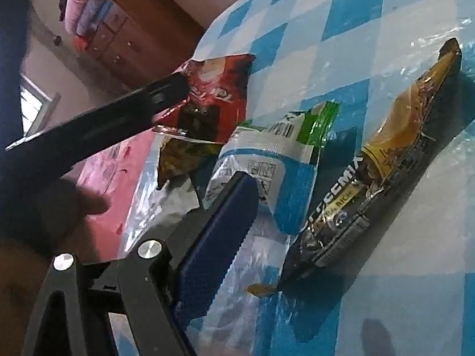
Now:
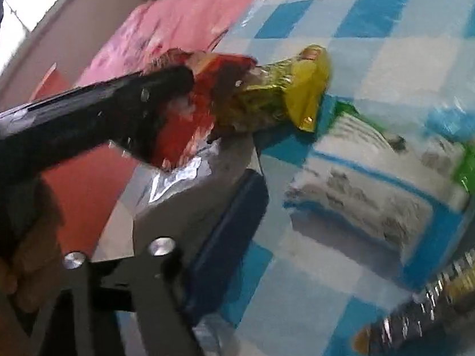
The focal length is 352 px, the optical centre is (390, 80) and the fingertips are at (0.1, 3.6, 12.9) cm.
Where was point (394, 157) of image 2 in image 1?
[254, 135]
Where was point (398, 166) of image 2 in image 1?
[256, 140]
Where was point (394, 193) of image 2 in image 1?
[253, 160]
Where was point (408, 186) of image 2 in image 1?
[262, 152]
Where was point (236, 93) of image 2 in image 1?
[167, 142]
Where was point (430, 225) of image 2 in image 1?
[285, 177]
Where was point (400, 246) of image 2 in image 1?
[266, 201]
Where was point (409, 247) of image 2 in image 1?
[271, 198]
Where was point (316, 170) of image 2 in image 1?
[217, 169]
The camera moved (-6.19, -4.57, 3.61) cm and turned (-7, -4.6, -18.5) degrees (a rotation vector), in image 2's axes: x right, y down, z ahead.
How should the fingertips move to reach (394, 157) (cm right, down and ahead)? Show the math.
In image 1: (254, 135)
Lens distortion: too large to triangulate
Estimated depth ≈ 14.0 cm
Right of the camera = (x − centre x) × depth / focal length = (394 − 390) × 14.0 / 352 = 0.2 cm
Down from the camera = (y − centre y) × depth / focal length = (157 − 80) × 14.0 / 352 = 3.1 cm
From the fingertips = (right, down, depth) − fingertips = (0.2, 3.1, 14.0) − (0.1, 3.6, 12.9) = (0.1, -0.5, 1.1) cm
Between the fingers? maybe
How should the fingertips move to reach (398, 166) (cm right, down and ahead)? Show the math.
In image 1: (256, 140)
Lens distortion: too large to triangulate
Estimated depth ≈ 13.7 cm
Right of the camera = (x − centre x) × depth / focal length = (398 − 390) × 13.7 / 352 = 0.3 cm
Down from the camera = (y − centre y) × depth / focal length = (166 − 80) × 13.7 / 352 = 3.3 cm
From the fingertips = (right, down, depth) − fingertips = (0.3, 3.3, 13.7) − (0.1, 3.6, 12.9) = (0.2, -0.3, 0.8) cm
Between the fingers? maybe
